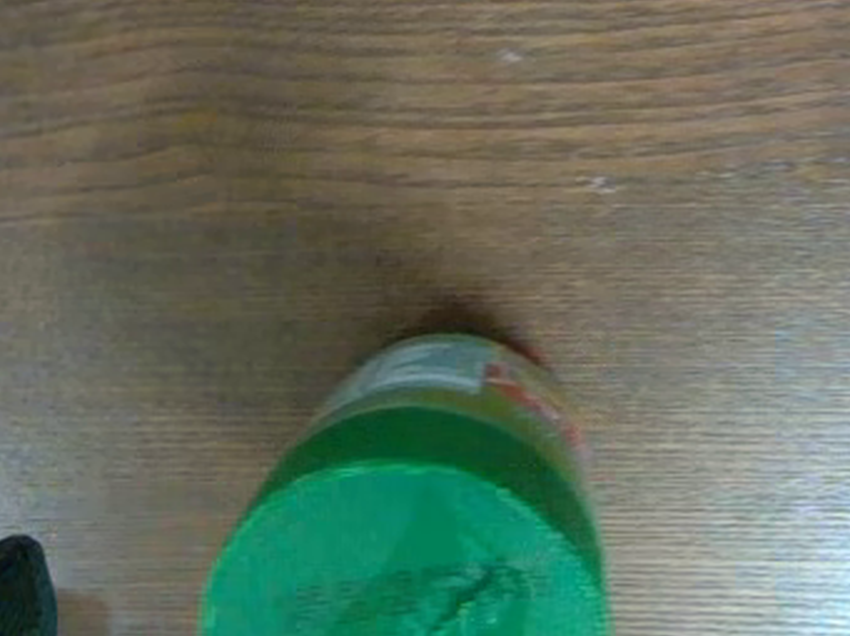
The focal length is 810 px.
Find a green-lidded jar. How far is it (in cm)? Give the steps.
Position in the image: (410, 627)
Endpoints: (233, 537), (596, 537)
Apparent size = 596 − 233 = 363 px
Physical size ≈ 5.7 cm
Distance = focal length × physical size ÷ apparent size = 810 × 5.7 ÷ 363 = 12.7 cm
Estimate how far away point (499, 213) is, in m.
0.19
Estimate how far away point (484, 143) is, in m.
0.19
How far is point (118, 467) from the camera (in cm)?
21.8
